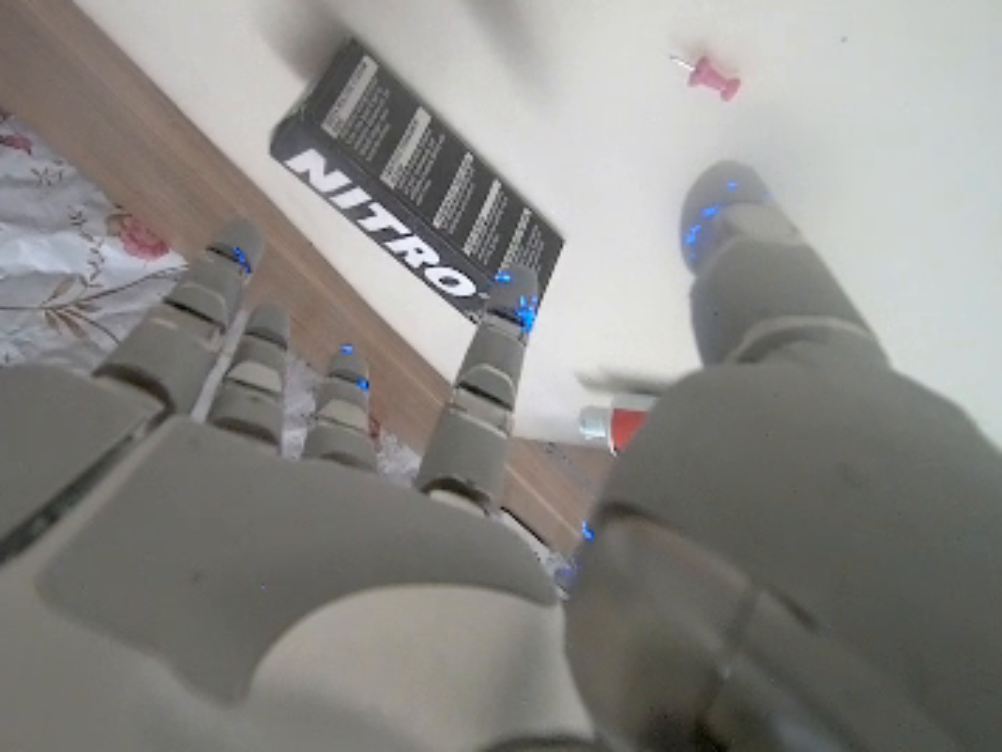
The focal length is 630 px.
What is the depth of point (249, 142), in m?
0.343
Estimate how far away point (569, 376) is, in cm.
40.6
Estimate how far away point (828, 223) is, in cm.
22.0
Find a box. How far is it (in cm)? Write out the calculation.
Location: (367, 147)
Edge pixels: (380, 243), (465, 145)
Size in the image = sqrt((465 - 380)^2 + (243 - 145)^2) = 130 px
Actual size ≈ 5.2 cm
Depth = focal length * actual size / size in the image = 630 * 5.2 / 130 = 25.2 cm
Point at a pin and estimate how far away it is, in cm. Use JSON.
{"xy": [705, 77], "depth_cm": 19.2}
